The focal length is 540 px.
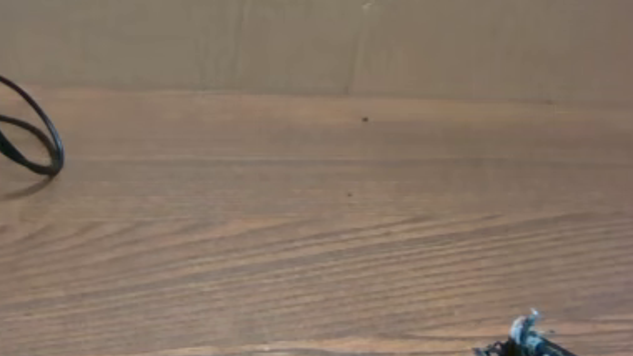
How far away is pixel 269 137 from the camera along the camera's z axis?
0.55 metres

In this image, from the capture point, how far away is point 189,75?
1.997 ft

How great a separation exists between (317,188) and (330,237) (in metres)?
0.07

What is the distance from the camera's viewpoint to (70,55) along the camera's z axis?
0.55 m

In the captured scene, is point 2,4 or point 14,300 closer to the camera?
point 14,300

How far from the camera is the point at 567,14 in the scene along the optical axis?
736 mm

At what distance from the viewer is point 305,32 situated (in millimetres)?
630

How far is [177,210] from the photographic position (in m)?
0.41

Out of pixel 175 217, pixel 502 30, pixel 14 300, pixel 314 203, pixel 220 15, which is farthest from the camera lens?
pixel 502 30

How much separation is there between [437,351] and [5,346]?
0.824ft

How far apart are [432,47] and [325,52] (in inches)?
5.55

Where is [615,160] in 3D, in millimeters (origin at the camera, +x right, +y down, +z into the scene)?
(335, -21, 660)

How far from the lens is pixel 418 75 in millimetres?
711

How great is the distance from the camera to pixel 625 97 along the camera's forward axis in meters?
0.85

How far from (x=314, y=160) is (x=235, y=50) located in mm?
181

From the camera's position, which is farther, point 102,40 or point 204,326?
point 102,40

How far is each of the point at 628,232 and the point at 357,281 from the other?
28.3 cm

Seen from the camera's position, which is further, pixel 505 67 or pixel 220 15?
pixel 505 67

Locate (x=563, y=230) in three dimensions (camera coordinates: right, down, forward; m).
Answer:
(0.211, 0.045, 0.502)

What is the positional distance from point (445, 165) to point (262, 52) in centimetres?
24.0

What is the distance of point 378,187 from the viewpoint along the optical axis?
0.50m

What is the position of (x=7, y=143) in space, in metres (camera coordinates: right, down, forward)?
(-0.225, -0.025, 0.366)

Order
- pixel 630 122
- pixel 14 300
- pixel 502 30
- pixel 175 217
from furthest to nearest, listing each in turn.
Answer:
1. pixel 630 122
2. pixel 502 30
3. pixel 175 217
4. pixel 14 300
